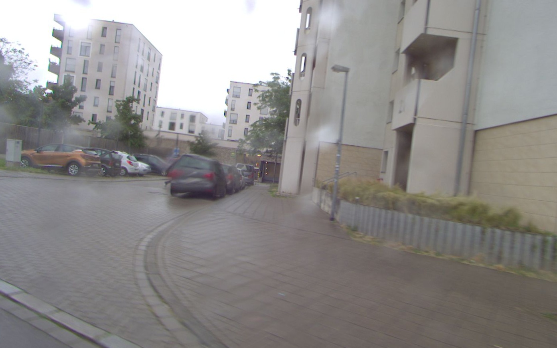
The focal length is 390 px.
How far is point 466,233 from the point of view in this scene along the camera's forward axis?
838 centimetres

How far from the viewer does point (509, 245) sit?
7.96 metres

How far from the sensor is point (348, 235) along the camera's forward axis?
9.71m

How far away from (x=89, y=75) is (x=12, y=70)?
22.8 metres

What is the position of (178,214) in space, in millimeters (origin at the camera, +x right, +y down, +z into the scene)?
(-2622, 1029, 10333)

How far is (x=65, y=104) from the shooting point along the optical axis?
87.2 ft

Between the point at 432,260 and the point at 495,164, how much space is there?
14.3 feet

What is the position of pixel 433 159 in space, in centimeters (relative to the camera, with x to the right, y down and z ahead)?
(468, -41, 1185)

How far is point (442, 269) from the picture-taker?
7.13 meters

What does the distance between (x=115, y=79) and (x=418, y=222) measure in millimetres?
67101

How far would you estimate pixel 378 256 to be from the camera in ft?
25.2

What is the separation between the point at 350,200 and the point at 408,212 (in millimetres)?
2204

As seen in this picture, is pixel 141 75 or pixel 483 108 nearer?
pixel 483 108

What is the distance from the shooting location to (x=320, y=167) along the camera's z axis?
21683mm

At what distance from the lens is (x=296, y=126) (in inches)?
918

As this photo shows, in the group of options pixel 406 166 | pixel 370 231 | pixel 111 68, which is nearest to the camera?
pixel 370 231

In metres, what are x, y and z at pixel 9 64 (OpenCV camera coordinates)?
(-28.40, -11.12, 41.73)

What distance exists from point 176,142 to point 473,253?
205 feet

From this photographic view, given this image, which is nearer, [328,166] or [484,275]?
[484,275]

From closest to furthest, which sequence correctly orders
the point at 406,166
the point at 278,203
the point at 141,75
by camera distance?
1. the point at 406,166
2. the point at 278,203
3. the point at 141,75

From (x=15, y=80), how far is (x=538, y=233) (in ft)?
172

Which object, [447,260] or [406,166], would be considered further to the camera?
[406,166]

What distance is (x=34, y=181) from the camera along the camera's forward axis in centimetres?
1433
